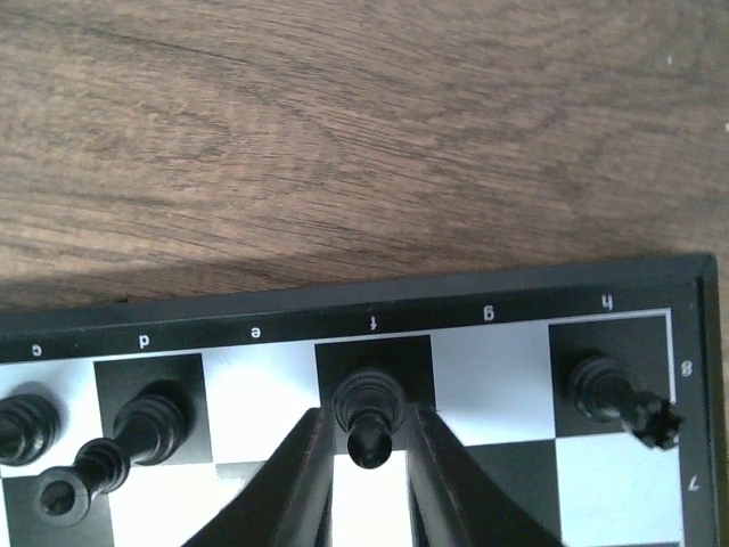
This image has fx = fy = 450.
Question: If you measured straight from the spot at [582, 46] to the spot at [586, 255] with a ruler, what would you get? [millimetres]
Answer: 63 mm

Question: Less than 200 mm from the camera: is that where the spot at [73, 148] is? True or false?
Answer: true

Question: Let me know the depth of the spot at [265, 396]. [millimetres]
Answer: 123 mm

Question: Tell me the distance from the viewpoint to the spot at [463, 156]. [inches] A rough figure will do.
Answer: 5 in

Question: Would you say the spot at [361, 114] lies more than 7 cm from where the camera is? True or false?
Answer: true

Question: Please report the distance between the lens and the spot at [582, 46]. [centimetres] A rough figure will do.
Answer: 13 cm

